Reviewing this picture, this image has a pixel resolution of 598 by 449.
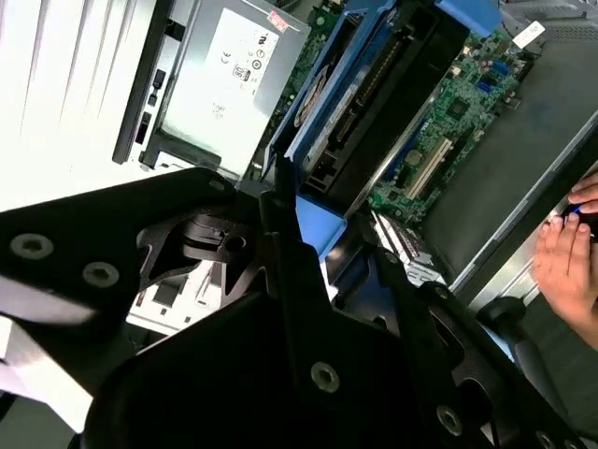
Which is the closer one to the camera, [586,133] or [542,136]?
[586,133]

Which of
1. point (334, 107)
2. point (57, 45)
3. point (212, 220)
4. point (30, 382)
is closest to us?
point (30, 382)

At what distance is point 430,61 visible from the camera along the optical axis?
0.405ft

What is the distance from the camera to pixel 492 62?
41.1 centimetres

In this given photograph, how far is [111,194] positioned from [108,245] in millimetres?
17

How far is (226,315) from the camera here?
75mm

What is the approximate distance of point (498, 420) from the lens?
0.089 m

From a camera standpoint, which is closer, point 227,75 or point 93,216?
point 93,216

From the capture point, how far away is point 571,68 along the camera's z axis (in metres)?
0.360

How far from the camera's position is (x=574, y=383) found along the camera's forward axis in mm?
1840

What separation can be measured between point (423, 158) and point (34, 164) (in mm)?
492

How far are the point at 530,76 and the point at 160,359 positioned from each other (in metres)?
0.491

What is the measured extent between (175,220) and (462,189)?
424 mm

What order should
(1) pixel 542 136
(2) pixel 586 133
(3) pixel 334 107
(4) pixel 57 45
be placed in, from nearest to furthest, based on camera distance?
(3) pixel 334 107, (2) pixel 586 133, (1) pixel 542 136, (4) pixel 57 45

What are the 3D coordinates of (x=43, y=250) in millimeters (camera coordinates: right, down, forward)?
(-45, 5, 65)

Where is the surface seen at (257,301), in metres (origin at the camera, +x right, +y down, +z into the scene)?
(-0.009, 0.018, 0.083)

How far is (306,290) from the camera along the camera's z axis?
0.081m

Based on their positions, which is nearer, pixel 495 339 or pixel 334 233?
pixel 334 233

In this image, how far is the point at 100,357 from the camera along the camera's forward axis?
0.206 feet

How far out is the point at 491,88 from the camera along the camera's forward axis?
42.4 cm

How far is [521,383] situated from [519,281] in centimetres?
57.2

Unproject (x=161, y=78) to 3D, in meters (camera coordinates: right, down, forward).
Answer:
(-0.099, -0.105, 0.267)

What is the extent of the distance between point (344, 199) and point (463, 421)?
0.289 feet
